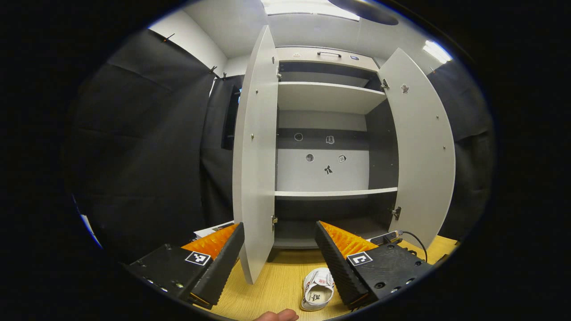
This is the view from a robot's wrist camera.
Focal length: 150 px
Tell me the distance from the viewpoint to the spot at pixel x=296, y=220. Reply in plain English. Looking through the camera, the spot at pixel x=296, y=220 is about 65.8 cm away.
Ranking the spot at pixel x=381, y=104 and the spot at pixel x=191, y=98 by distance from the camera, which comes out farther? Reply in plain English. As for the spot at pixel x=381, y=104 and the spot at pixel x=191, y=98, the farther away is the spot at pixel x=191, y=98.
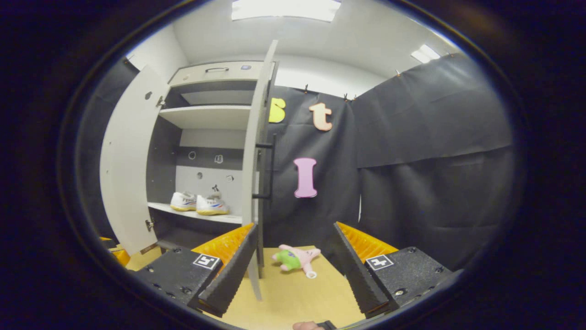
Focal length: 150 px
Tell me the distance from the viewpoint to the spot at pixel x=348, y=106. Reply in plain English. Looking through the camera, the spot at pixel x=348, y=106 is about 113.3 cm away.
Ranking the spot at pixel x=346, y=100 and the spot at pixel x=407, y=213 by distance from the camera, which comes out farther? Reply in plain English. As for the spot at pixel x=346, y=100 and the spot at pixel x=407, y=213, the farther away is the spot at pixel x=346, y=100.
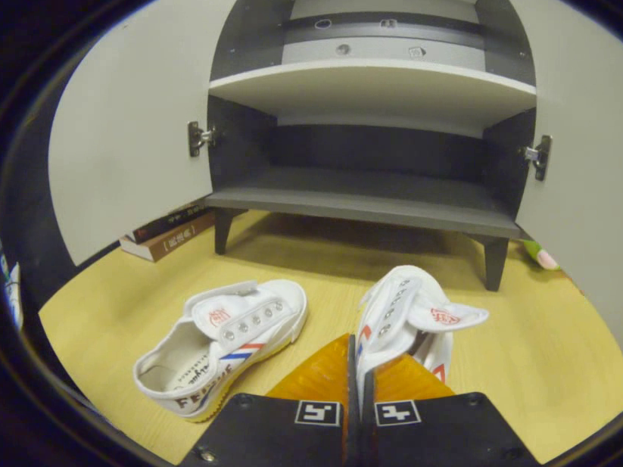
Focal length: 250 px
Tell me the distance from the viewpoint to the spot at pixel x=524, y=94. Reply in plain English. Looking through the camera, the spot at pixel x=524, y=94 is about 14.9 cm away.
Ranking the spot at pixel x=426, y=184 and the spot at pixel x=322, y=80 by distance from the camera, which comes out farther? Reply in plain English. As for the spot at pixel x=426, y=184 and the spot at pixel x=322, y=80, the farther away is the spot at pixel x=426, y=184.
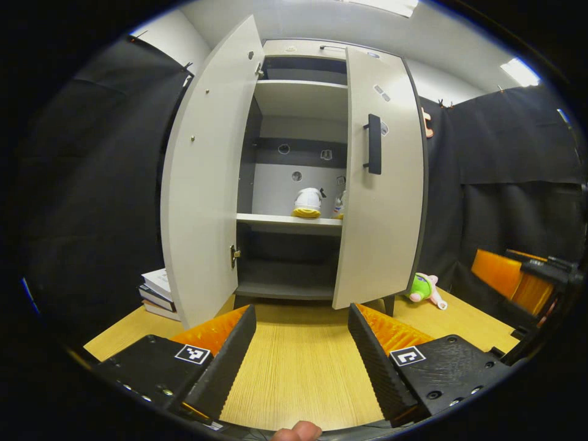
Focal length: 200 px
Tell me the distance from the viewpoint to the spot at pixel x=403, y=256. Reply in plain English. Looking through the camera, the spot at pixel x=403, y=256 is about 44.4 cm away.
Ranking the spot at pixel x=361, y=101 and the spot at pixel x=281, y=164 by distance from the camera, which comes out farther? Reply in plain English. As for the spot at pixel x=361, y=101 and the spot at pixel x=281, y=164, the farther away is the spot at pixel x=281, y=164.
